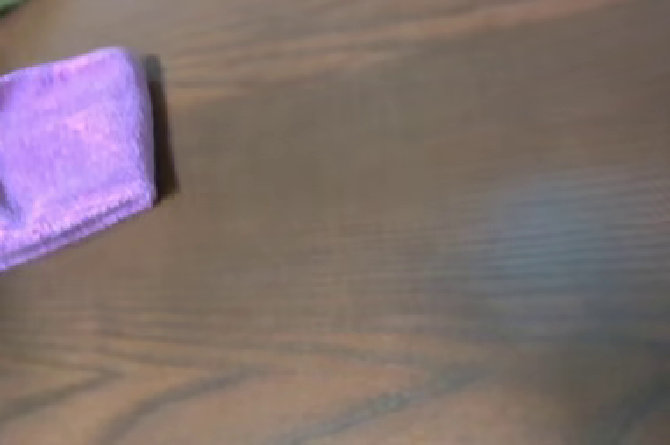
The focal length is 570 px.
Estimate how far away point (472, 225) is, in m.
0.26
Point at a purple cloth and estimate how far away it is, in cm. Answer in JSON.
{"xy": [44, 172], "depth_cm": 35.0}
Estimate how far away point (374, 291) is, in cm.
27.0
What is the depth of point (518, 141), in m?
0.27
